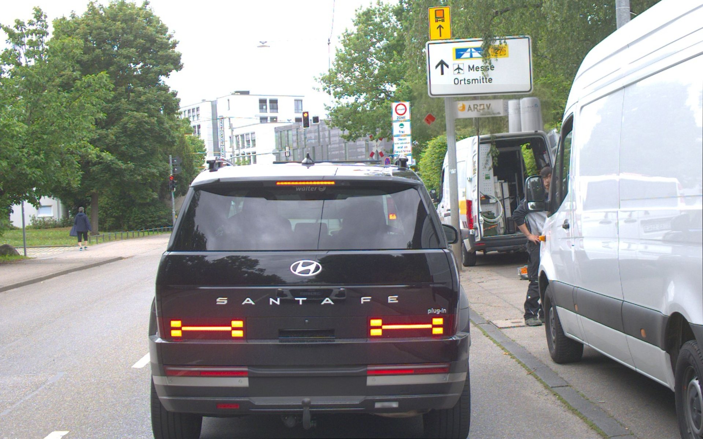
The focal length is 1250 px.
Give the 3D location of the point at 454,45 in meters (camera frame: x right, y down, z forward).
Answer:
(2.03, -3.23, 24.06)

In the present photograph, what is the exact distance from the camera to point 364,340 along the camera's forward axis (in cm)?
661

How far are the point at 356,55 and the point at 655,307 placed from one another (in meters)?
57.0

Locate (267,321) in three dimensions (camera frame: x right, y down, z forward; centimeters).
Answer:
(-44, 56, 670)

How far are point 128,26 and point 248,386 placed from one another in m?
54.4

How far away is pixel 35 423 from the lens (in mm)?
8585

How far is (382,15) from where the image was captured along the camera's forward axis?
208 feet

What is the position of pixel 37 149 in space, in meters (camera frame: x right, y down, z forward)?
(-8.72, -1.83, 35.08)

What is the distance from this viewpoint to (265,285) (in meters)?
6.58

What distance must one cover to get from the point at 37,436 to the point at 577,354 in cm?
468

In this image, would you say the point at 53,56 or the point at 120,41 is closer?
the point at 53,56

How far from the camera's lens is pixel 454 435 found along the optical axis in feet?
24.5

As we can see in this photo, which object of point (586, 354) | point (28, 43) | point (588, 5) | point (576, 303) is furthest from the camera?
point (28, 43)

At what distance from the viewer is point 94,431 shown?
324 inches

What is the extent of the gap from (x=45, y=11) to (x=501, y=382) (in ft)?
91.6

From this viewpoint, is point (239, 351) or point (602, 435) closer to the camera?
point (239, 351)

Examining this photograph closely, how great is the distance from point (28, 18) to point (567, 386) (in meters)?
29.3

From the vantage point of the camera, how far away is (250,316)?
22.3 feet

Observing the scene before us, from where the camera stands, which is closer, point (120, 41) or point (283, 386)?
point (283, 386)

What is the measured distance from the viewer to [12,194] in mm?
37307

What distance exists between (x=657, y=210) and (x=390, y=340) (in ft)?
5.81

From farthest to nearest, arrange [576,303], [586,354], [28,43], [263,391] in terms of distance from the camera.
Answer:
[28,43]
[586,354]
[576,303]
[263,391]

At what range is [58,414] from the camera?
8910 millimetres
